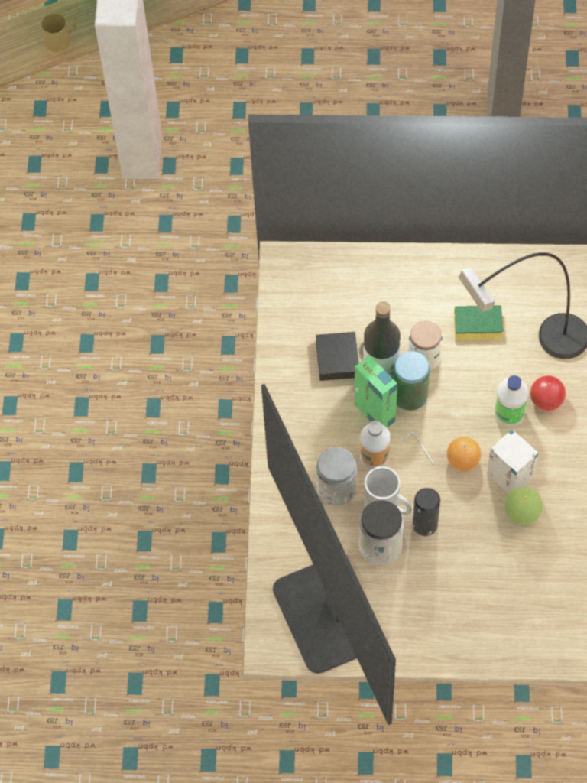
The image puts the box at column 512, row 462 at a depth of 13.5 feet.
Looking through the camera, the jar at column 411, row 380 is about 13.7 feet away.
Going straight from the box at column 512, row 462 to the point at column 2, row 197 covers 6.9 feet.
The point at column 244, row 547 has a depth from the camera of 16.9 feet.
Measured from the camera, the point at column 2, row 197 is 18.5 feet away.
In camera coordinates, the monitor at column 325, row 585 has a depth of 13.0 feet.
